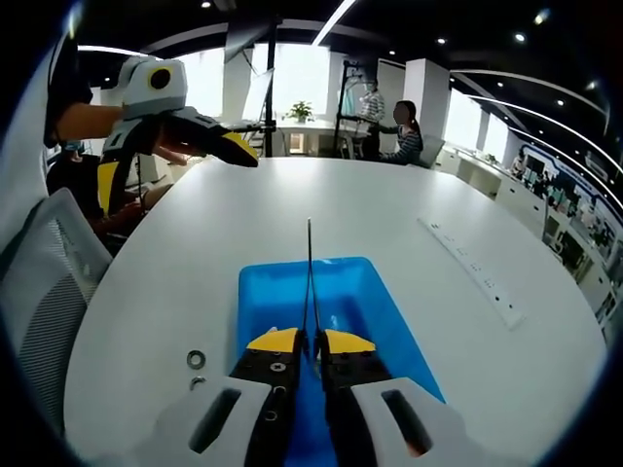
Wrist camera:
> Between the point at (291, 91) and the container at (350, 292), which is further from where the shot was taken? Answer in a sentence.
Between the point at (291, 91) and the container at (350, 292), the one that lies farther from the camera is the point at (291, 91).
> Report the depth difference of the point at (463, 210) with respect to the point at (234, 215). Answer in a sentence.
In this image, the point at (463, 210) is behind the point at (234, 215) by roughly 5.0 in.
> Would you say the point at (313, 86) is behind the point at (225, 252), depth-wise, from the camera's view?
Yep.
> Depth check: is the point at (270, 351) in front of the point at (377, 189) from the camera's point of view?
Yep.
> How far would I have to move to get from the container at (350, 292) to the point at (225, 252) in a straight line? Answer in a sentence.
The distance of the container at (350, 292) from the point at (225, 252) is about 6.8 in.
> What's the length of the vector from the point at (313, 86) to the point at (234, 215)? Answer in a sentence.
Going straight from the point at (313, 86) to the point at (234, 215) covers 165.7 in.
